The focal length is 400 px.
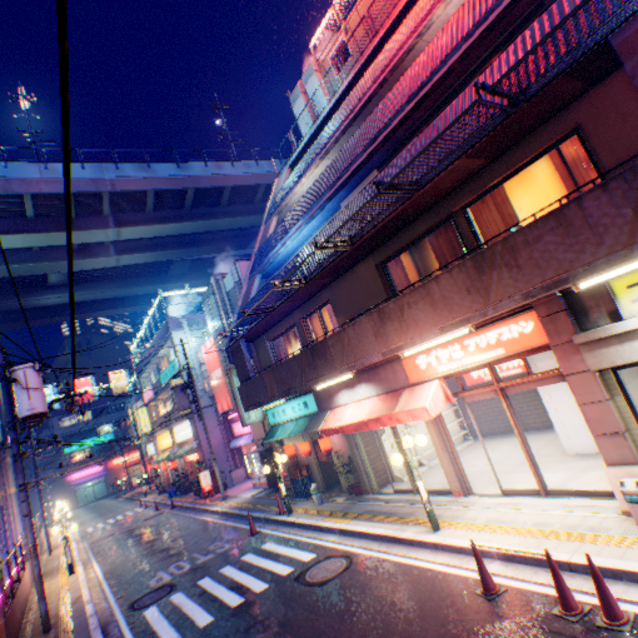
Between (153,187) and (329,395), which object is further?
(153,187)

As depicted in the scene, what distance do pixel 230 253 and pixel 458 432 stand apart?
4412cm

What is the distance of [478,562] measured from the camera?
700 centimetres

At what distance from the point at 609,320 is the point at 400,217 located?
492 centimetres

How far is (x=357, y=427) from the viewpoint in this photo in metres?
12.4

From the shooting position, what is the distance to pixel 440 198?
976 cm

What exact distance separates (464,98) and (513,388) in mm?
6569

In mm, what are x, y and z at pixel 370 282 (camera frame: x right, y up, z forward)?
(1565, 1139, 12263)

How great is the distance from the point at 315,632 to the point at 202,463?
2255 cm

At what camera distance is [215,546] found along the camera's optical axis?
1524 centimetres

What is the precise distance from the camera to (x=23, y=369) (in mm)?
12453

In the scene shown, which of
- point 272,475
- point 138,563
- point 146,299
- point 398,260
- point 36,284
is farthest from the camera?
point 146,299

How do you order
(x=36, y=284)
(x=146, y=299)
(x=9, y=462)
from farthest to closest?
1. (x=146, y=299)
2. (x=36, y=284)
3. (x=9, y=462)

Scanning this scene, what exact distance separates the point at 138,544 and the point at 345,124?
2211cm

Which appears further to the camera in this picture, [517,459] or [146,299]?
[146,299]

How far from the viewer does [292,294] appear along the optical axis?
13491 millimetres

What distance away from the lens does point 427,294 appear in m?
9.03

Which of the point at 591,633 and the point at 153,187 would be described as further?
the point at 153,187

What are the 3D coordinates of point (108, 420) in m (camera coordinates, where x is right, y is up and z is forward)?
(-36.81, -17.69, 69.03)

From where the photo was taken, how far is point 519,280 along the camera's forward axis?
289 inches

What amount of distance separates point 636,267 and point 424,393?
5.51m

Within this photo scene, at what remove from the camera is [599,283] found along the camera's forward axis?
288 inches

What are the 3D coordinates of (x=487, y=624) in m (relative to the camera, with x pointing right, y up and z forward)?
(2.52, -4.59, 6.17)
